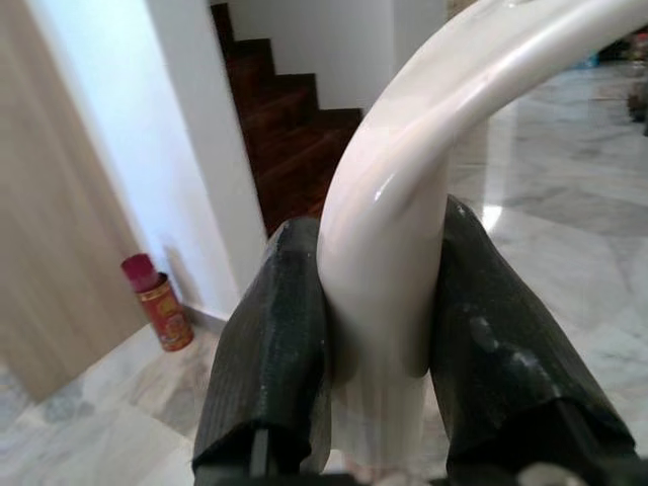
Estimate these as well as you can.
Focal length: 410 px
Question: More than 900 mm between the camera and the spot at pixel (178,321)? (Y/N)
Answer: Y

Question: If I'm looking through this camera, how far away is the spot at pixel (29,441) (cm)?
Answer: The depth is 100 cm.

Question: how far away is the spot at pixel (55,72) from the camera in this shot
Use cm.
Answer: Around 98 cm.

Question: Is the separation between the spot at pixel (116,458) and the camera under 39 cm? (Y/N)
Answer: N

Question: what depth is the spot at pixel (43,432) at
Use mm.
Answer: Roughly 1016 mm from the viewpoint.

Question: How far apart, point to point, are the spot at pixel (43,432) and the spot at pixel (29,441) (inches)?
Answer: Looks like 1 in.

